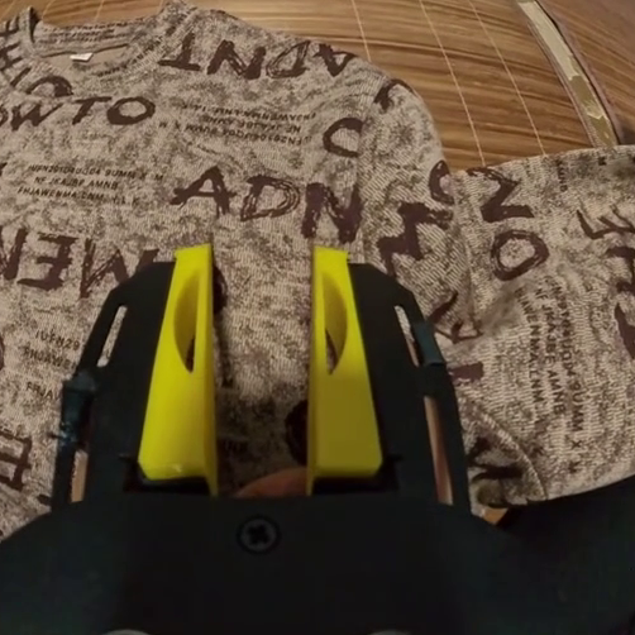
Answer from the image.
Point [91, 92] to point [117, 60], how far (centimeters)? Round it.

My estimate is 4 centimeters.

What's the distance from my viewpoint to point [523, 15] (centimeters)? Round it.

The depth is 32 centimeters.

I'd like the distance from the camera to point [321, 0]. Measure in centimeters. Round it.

Estimated at 26 centimeters.

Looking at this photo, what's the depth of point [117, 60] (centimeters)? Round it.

The camera is 21 centimeters from point [117, 60].

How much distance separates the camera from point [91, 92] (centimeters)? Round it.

About 21 centimeters from the camera.

